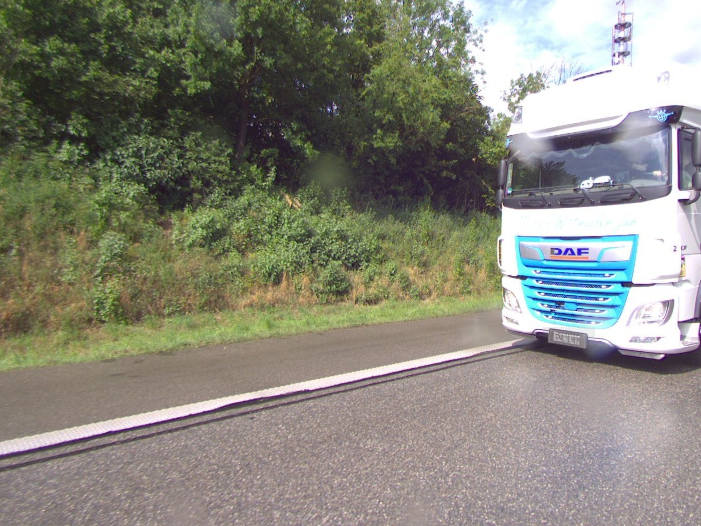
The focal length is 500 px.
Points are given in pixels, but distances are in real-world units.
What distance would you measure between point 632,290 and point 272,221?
34.0 ft

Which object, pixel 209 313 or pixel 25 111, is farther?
pixel 25 111

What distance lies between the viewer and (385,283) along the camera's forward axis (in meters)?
14.6

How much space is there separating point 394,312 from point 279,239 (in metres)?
4.48

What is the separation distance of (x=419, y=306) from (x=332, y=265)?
2.62 meters

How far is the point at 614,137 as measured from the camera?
624 cm

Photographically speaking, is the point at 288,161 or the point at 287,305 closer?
the point at 287,305

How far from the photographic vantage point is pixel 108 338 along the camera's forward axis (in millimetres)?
9448

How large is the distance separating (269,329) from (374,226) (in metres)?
8.72

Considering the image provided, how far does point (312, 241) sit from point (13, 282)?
22.9 feet

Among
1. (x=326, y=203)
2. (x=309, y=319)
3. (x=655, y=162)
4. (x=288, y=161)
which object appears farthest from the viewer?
(x=288, y=161)

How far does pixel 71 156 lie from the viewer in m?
13.0

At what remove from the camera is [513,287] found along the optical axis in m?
7.38

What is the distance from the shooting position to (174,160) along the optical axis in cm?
1393

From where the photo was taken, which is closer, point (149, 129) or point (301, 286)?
point (301, 286)

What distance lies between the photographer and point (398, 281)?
14958mm

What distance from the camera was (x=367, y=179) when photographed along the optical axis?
2129 centimetres

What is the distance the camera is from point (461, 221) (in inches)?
826

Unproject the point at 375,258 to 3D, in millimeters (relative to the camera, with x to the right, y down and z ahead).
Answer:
(764, -140, 15322)

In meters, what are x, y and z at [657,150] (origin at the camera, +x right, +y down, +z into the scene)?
(4.33, -1.53, 6.73)

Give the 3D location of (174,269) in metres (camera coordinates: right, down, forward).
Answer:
(-3.82, 0.13, 11.12)

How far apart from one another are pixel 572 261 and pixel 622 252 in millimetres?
676

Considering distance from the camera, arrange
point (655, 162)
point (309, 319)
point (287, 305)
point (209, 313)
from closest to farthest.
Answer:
point (655, 162) → point (309, 319) → point (209, 313) → point (287, 305)
